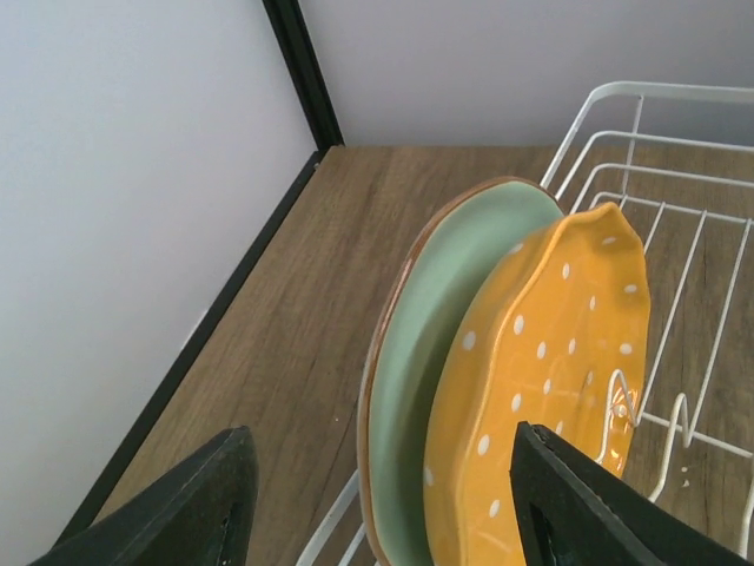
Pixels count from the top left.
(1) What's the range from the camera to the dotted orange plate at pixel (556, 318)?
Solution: 211 millimetres
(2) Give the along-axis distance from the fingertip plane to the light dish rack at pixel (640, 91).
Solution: 299 millimetres
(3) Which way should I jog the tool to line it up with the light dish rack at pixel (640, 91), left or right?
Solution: Right
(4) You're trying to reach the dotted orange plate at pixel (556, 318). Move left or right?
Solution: Right
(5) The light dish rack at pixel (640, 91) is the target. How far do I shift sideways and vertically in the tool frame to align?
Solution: Right by 192 millimetres, up by 61 millimetres
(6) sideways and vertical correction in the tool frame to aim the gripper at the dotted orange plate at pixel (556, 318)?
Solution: Right by 80 millimetres, down by 31 millimetres
